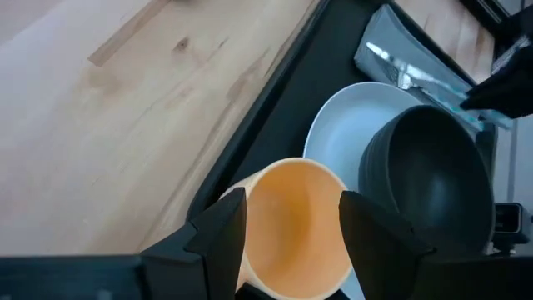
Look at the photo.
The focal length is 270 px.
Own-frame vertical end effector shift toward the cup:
down
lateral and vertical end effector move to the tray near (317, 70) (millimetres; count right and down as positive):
(48, -38)
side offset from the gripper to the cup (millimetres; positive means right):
11
